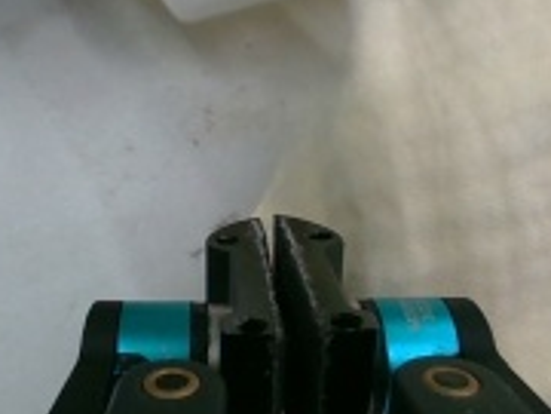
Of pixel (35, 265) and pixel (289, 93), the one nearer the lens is pixel (35, 265).
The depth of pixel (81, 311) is 0.137 m.
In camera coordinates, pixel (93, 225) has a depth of 0.150 m.
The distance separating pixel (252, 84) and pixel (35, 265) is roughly 0.072 m.
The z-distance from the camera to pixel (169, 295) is 0.138 m.
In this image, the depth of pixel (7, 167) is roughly 0.161 m.
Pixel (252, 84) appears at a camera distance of 0.174 m.
